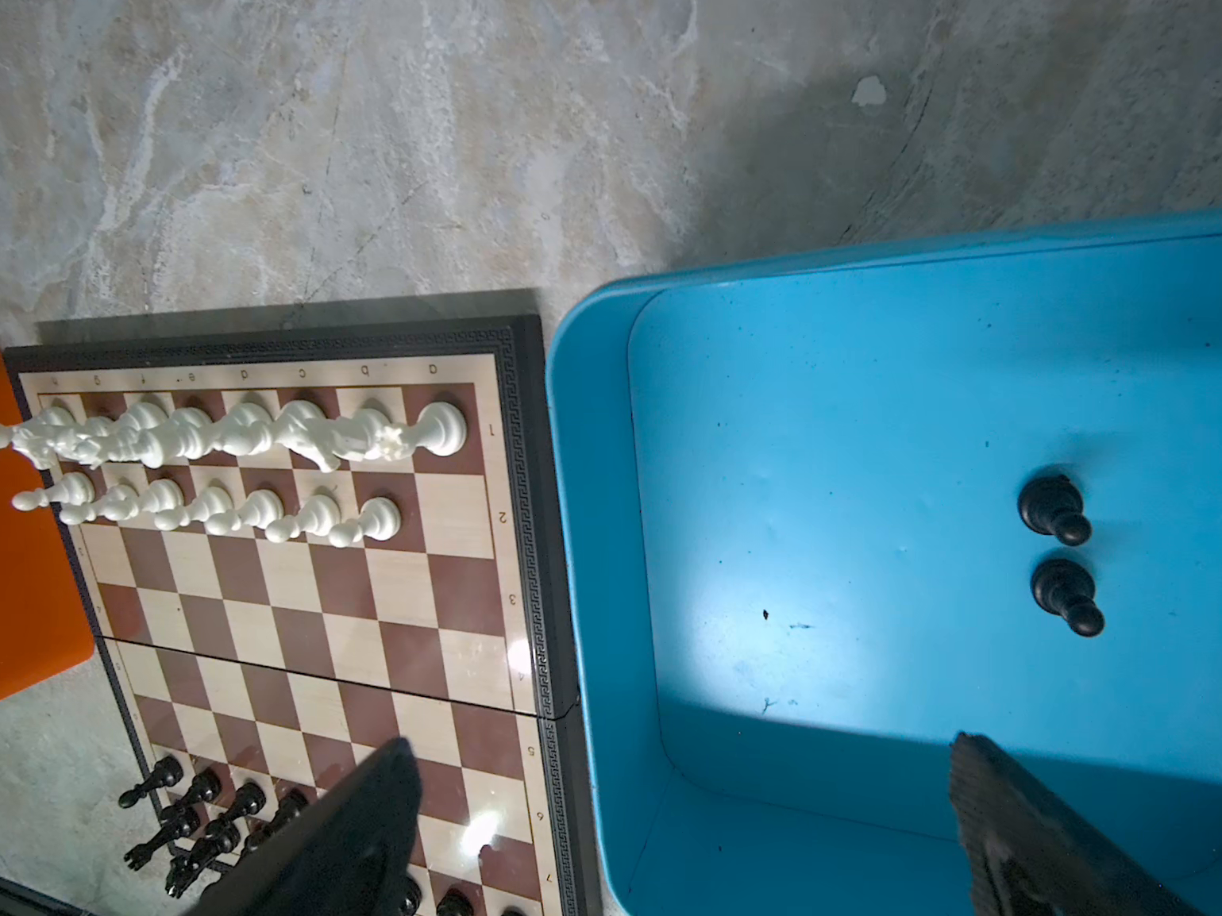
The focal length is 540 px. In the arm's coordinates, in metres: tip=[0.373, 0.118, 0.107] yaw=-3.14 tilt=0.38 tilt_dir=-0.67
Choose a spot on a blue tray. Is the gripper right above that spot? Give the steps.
Blue tray: pixel (811, 417)
Spot straight below the gripper: (760, 550)
Error right in the image ≈ 0.015 m
Error up in the image ≈ 0.044 m
Image right, in the arm's axes = (cos(yaw), sin(yaw)) = (cos(-3.14), sin(-3.14)) = (-1.000, -0.002)
Image up, in the arm's axes = (-sin(yaw), cos(yaw)) = (0.002, -1.000)
Move = error right * image right + error up * image up = 0.015 * (-1.000, -0.002) + 0.044 * (0.002, -1.000) = (-0.015, -0.044) m
Goal = tip + move = (0.373, 0.118) + (-0.015, -0.044) = (0.358, 0.074) m
Length of the move = sqrt((-0.015)^2 + (-0.044)^2) = 0.046 m
Lined up (within 0.02 m)? 0.046 >= 0.02, so no
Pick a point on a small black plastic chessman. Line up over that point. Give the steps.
Small black plastic chessman: pixel (456, 910)
Spot straight below the gripper: (760, 550)
Error right in the image ≈ -0.135 m
Error up in the image ≈ -0.180 m
Image right, in the arm's axes = (cos(yaw), sin(yaw)) = (cos(-3.14), sin(-3.14)) = (-1.000, -0.002)
Image up, in the arm's axes = (-sin(yaw), cos(yaw)) = (0.002, -1.000)
Move = error right * image right + error up * image up = -0.135 * (-1.000, -0.002) + (-0.180) * (0.002, -1.000) = (0.135, 0.180) m
Goal = tip + move = (0.373, 0.118) + (0.135, 0.180) = (0.508, 0.298) m
Length of the move = sqrt(0.135^2 + 0.180^2) = 0.225 m
Lined up already (within 0.02 m)? 0.225 >= 0.02, so no
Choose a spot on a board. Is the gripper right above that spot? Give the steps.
Board: pixel (281, 655)
Spot straight below the gripper: (760, 550)
Error right in the image ≈ -0.222 m
Error up in the image ≈ -0.072 m
Image right, in the arm's axes = (cos(yaw), sin(yaw)) = (cos(-3.14), sin(-3.14)) = (-1.000, -0.002)
Image up, in the arm's axes = (-sin(yaw), cos(yaw)) = (0.002, -1.000)
Move = error right * image right + error up * image up = -0.222 * (-1.000, -0.002) + (-0.072) * (0.002, -1.000) = (0.222, 0.072) m
Goal = tip + move = (0.373, 0.118) + (0.222, 0.072) = (0.595, 0.190) m
Length of the move = sqrt(0.222^2 + 0.072^2) = 0.233 m
Lined up (within 0.02 m)? 0.233 >= 0.02, so no
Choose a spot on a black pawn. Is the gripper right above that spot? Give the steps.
Black pawn: pixel (164, 774)
Spot straight below the gripper: (760, 550)
Error right in the image ≈ -0.324 m
Error up in the image ≈ -0.156 m
Image right, in the arm's axes = (cos(yaw), sin(yaw)) = (cos(-3.14), sin(-3.14)) = (-1.000, -0.002)
Image up, in the arm's axes = (-sin(yaw), cos(yaw)) = (0.002, -1.000)
Move = error right * image right + error up * image up = -0.324 * (-1.000, -0.002) + (-0.156) * (0.002, -1.000) = (0.324, 0.157) m
Goal = tip + move = (0.373, 0.118) + (0.324, 0.157) = (0.697, 0.275) m
Length of the move = sqrt(0.324^2 + 0.157^2) = 0.360 m
Lined up (within 0.02 m)? 0.360 >= 0.02, so no
